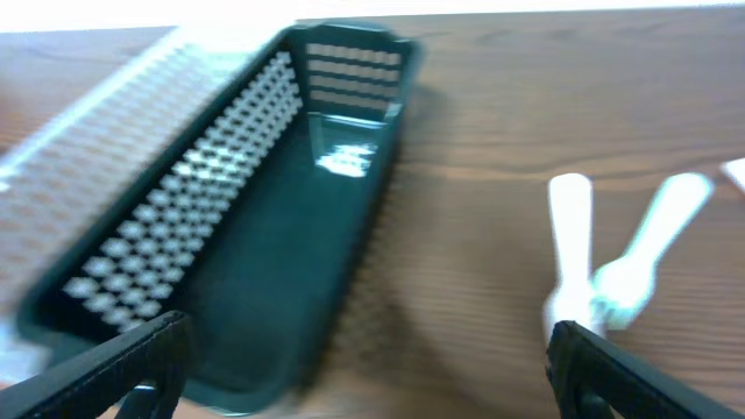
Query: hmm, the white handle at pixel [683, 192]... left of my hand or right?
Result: right
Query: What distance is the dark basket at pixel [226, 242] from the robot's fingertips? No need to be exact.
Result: 23 centimeters
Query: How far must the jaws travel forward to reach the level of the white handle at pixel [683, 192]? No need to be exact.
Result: 19 centimeters
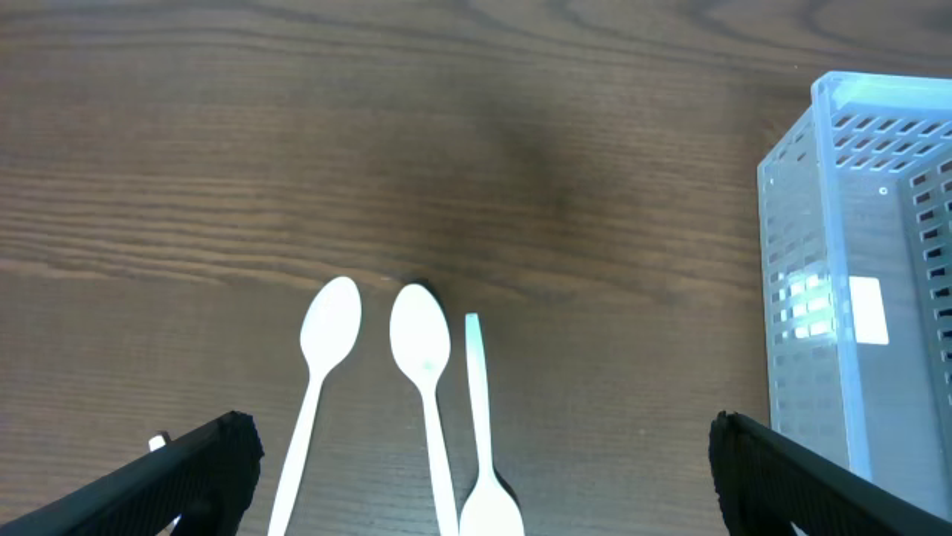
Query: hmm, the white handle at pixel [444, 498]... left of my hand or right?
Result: left
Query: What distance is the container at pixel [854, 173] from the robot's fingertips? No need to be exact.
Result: 38 centimeters
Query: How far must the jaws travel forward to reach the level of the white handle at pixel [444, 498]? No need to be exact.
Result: 13 centimeters
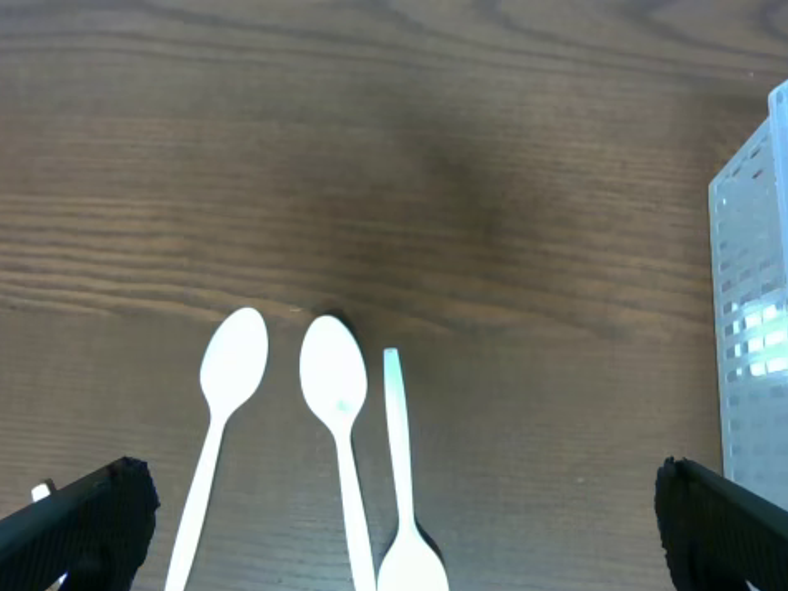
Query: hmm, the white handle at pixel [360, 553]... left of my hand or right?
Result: left
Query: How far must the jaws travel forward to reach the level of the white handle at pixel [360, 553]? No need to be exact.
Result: 13 centimeters
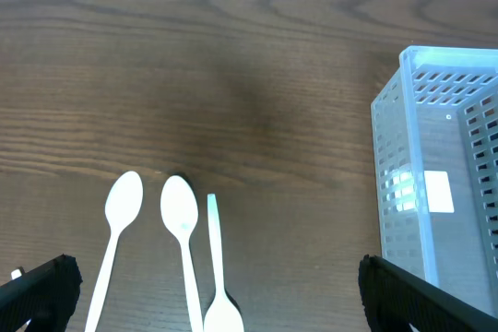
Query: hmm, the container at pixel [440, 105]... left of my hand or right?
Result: right
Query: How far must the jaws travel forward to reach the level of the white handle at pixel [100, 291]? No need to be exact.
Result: 14 centimeters
